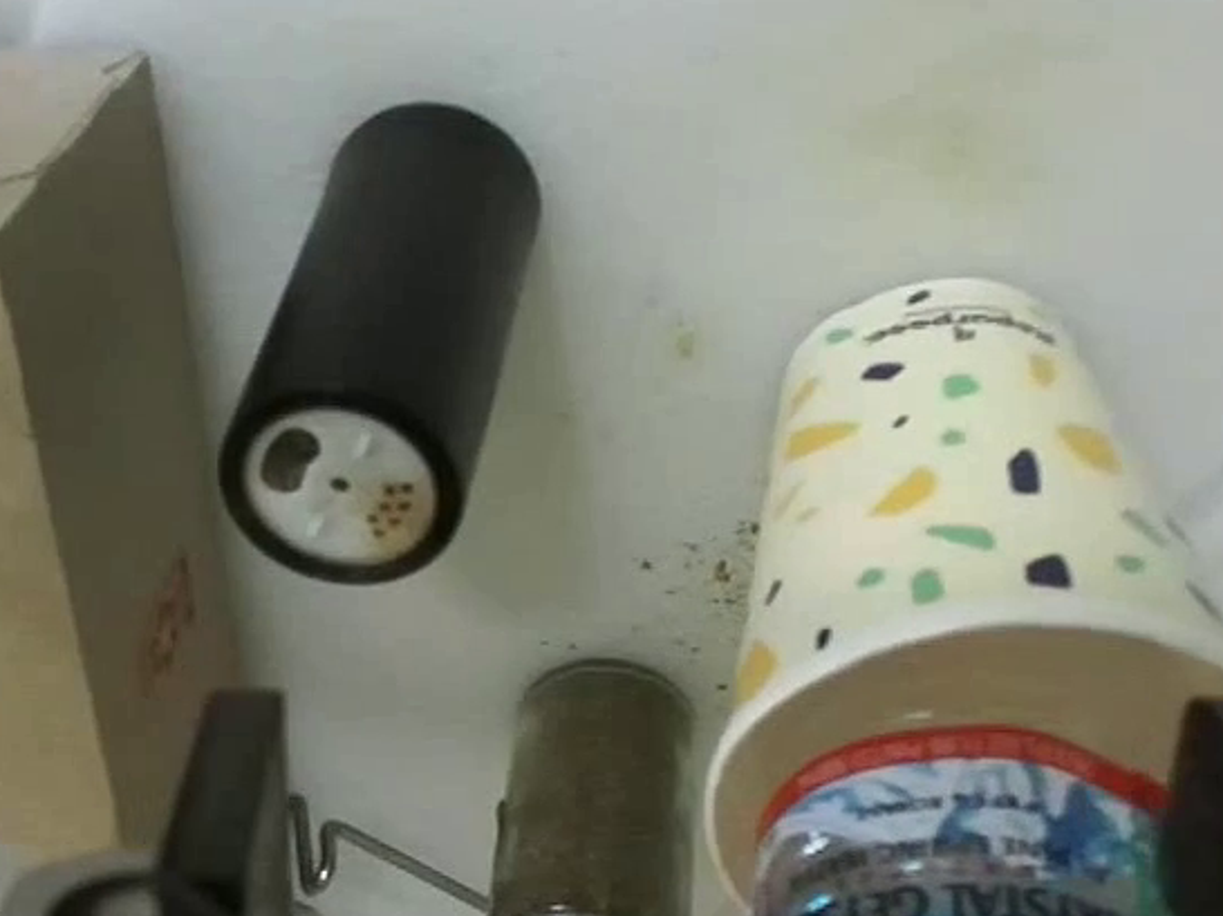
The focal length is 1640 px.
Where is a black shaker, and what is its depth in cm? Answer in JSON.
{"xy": [399, 330], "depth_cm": 25.0}
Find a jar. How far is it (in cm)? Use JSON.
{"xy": [592, 856], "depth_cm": 34.1}
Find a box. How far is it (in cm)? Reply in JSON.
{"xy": [63, 507], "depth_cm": 28.5}
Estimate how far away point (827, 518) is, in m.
0.262
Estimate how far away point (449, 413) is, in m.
0.244
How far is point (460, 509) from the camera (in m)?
0.246
